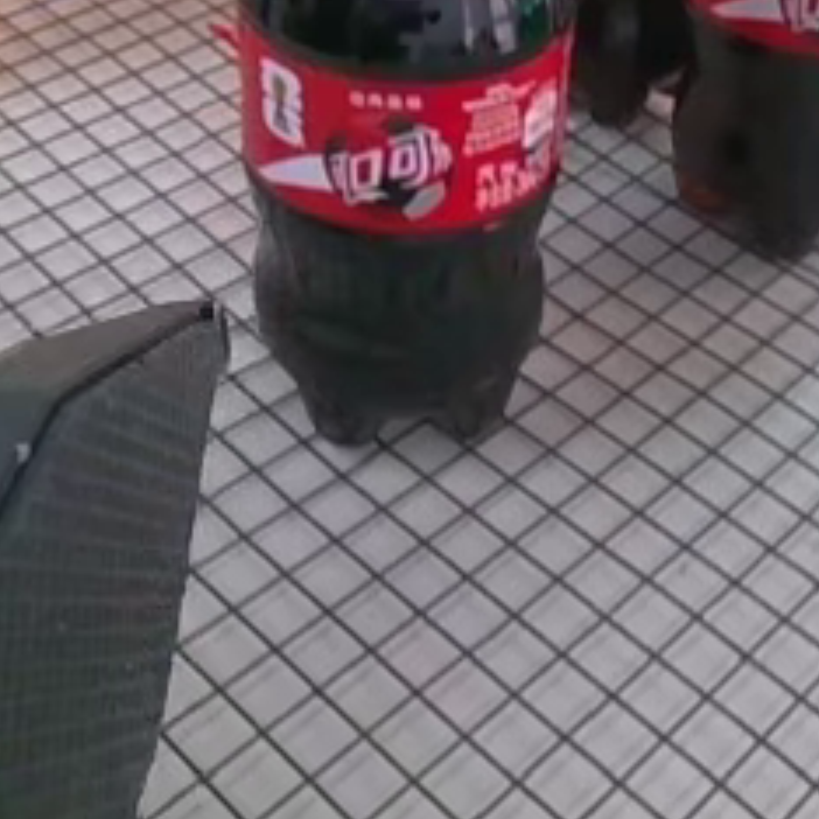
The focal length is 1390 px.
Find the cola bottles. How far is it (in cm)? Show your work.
Pixel: (397, 96)
Edge pixels: (232, 41), (572, 30)
Size in the image = √((572 - 232)² + (41 - 30)²) = 340 px
True size ≈ 6.1 cm
Distance = focal length · true size / size in the image = 1390 · 6.1 / 340 = 24.9 cm
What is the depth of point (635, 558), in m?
0.286
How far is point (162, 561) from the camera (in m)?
0.089
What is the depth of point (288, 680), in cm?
25.6
